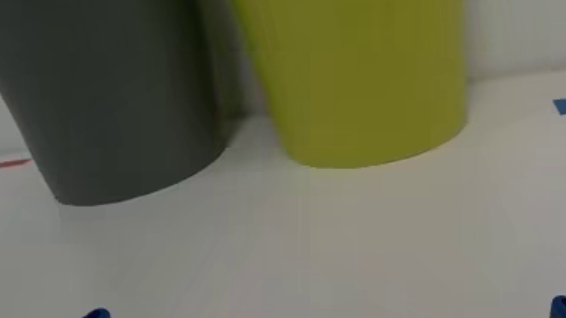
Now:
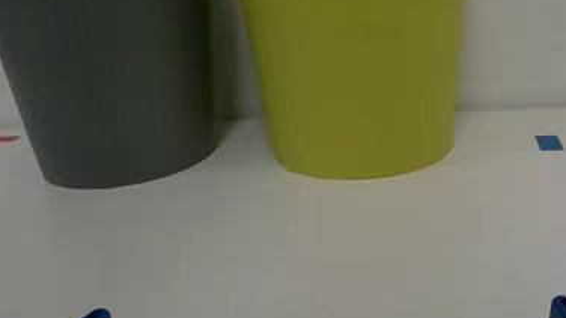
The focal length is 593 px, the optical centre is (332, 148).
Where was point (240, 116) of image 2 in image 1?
[248, 113]
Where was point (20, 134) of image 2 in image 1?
[29, 157]
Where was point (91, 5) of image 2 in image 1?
[75, 16]
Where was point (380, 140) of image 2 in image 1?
[387, 123]
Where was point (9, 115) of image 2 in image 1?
[19, 137]
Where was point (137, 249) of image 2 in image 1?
[146, 262]
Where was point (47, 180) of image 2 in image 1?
[57, 199]
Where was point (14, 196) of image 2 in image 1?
[24, 219]
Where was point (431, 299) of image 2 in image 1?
[451, 287]
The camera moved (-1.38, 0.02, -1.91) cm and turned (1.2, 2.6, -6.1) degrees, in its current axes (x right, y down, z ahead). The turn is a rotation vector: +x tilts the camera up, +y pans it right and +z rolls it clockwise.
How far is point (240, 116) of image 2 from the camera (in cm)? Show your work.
Same point in image 1: (248, 113)
Lens distortion: small
Without the rotation = (248, 113) rotated by (-1.2, -2.6, 6.1) degrees = (224, 115)
Disparity in x = 224 - 240 = -16 px
Pixels from centre = 224 - 332 = -108 px
Depth = (focal length * move right - pixels from centre * move ahead) / disparity = (593 * (-1.38) - (-108) * (-1.91)) / (-16) = (-818.34 - 206.28) / (-16) = -1024.62 / (-16) = 64.0 cm
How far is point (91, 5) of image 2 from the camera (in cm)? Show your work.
Same point in image 1: (75, 16)
Lens distortion: small
Without the rotation = (75, 16) rotated by (-1.2, -2.6, 6.1) degrees = (59, -2)
Disparity in x = 59 - 91 = -32 px
Pixels from centre = 59 - 332 = -273 px
Depth = (focal length * move right - pixels from centre * move ahead) / disparity = (593 * (-1.38) - (-273) * (-1.91)) / (-32) = (-818.34 - 521.43) / (-32) = -1339.77 / (-32) = 41.9 cm
